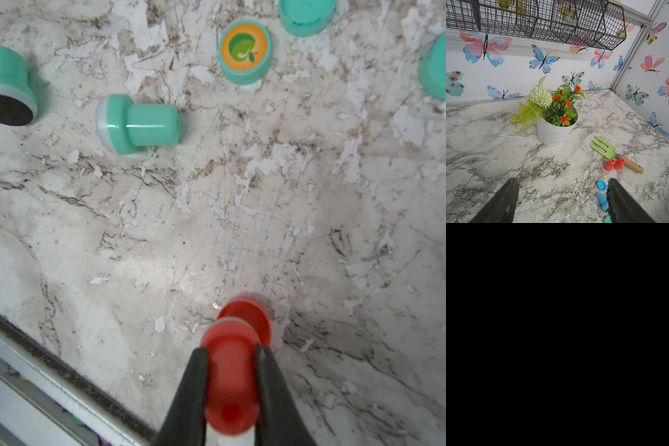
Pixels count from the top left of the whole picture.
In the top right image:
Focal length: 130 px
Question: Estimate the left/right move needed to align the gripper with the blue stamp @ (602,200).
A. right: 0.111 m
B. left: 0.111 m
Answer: A

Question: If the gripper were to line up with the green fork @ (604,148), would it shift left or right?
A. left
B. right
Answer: B

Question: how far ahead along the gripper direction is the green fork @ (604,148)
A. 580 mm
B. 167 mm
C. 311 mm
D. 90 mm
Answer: C

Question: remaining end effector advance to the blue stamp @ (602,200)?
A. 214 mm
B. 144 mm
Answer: B

